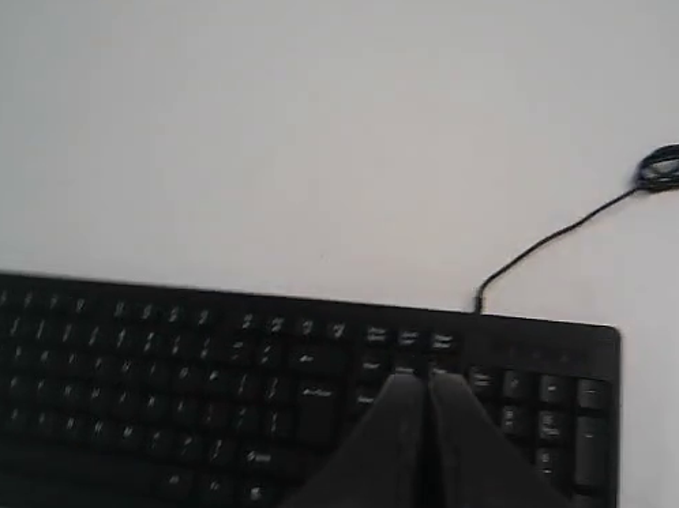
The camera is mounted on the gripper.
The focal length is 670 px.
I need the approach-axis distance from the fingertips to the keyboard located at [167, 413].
236 mm

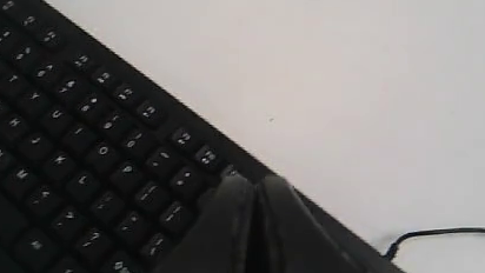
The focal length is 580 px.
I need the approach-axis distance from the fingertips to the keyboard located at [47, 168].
195 mm

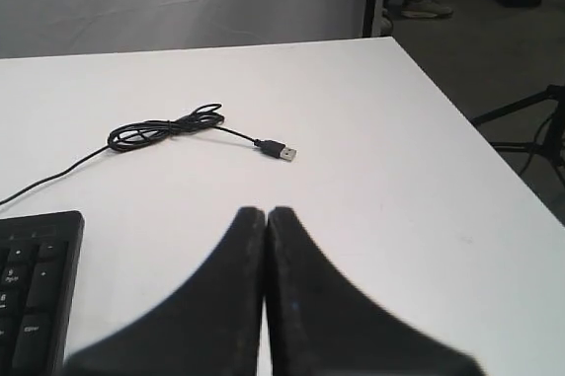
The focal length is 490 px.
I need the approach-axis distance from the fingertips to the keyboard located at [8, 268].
165 mm

